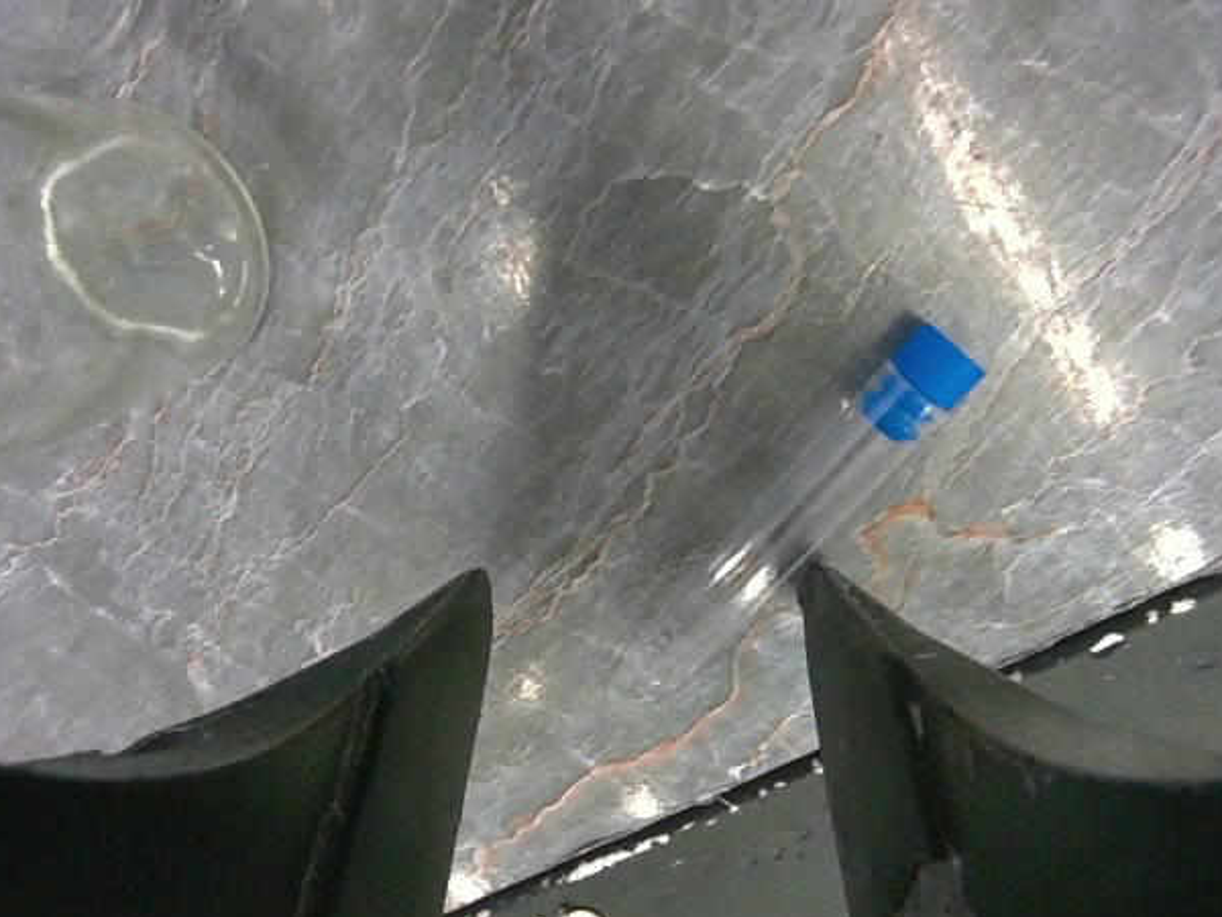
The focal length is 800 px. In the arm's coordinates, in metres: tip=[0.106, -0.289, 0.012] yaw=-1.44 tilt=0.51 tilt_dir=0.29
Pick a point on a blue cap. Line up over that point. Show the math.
Blue cap: at (931, 361)
Going straight down, the gripper lands at: (648, 578)
Error right in the picture ≈ 0.046 m
Error up in the picture ≈ 0.044 m
Picture right, in the arm's axes = (cos(yaw), sin(yaw)) = (cos(-1.44), sin(-1.44)) = (0.130, -0.991)
Picture up, in the arm's axes = (-sin(yaw), cos(yaw)) = (0.991, 0.130)
Move = error right × picture right + error up × picture up = 0.046 × (0.130, -0.991) + 0.044 × (0.991, 0.130) = (0.050, -0.040) m
Target = tip + move = (0.106, -0.289) + (0.050, -0.040) = (0.156, -0.329) m
Distance to move = √(0.050² + (-0.040)²) = 0.064 m
Lined up before the move (within 0.02 m)? 0.064 ≥ 0.02, so no
